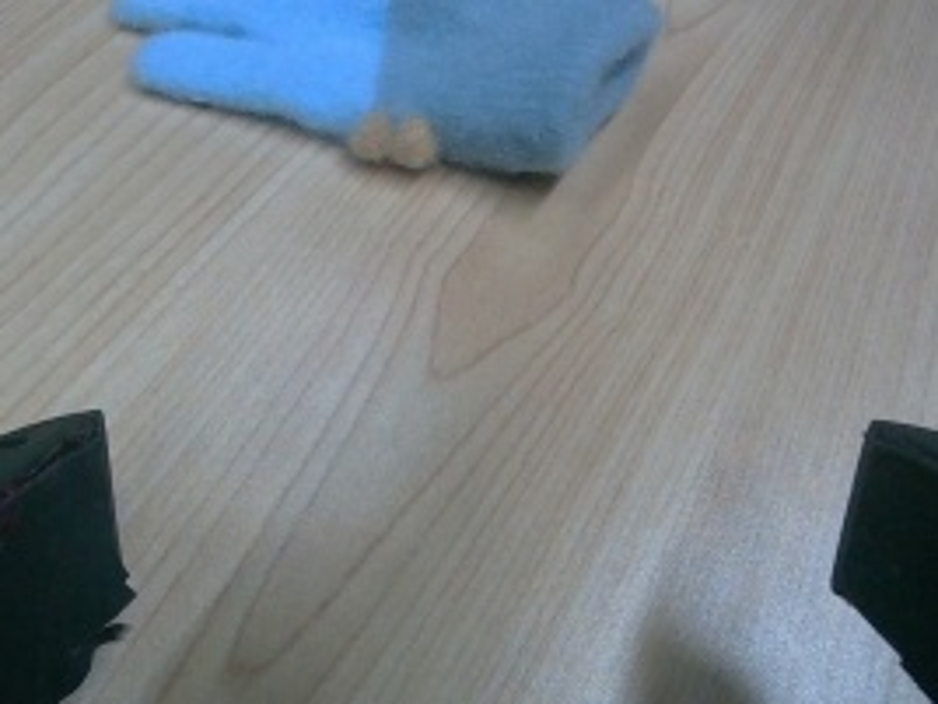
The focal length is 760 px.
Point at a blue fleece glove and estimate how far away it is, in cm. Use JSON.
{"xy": [470, 82], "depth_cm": 15.3}
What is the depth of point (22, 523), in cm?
6.9
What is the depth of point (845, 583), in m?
0.089
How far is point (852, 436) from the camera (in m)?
0.129
